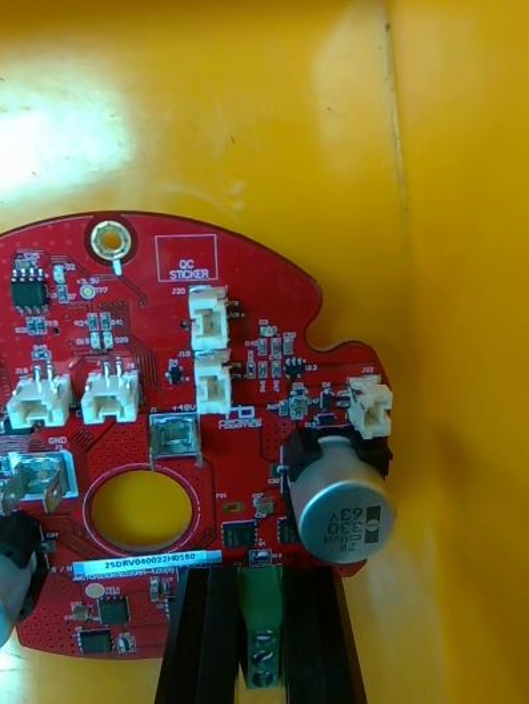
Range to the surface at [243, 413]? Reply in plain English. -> The distance between the lens and the surface at [243, 413] is 9.8 centimetres.
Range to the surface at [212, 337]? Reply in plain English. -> The distance between the lens and the surface at [212, 337] is 8.9 centimetres.
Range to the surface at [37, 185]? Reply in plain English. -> The distance between the lens and the surface at [37, 185] is 9.0 centimetres.
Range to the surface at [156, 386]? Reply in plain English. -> The distance between the lens and the surface at [156, 386] is 9.5 centimetres.
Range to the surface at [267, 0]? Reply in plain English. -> The distance between the lens and the surface at [267, 0] is 8.7 centimetres.
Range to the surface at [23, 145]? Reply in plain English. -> The distance between the lens and the surface at [23, 145] is 8.9 centimetres.
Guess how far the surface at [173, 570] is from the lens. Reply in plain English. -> Along the camera's viewing axis, the surface at [173, 570] is 10.7 centimetres out.
